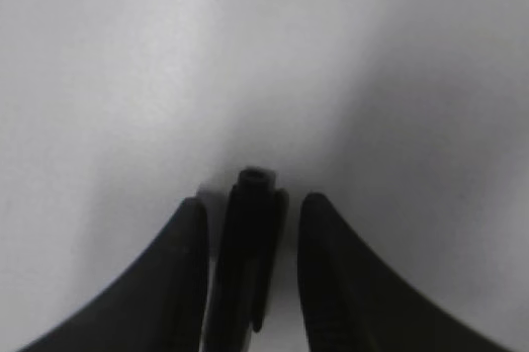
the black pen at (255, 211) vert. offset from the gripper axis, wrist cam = Up 9mm.
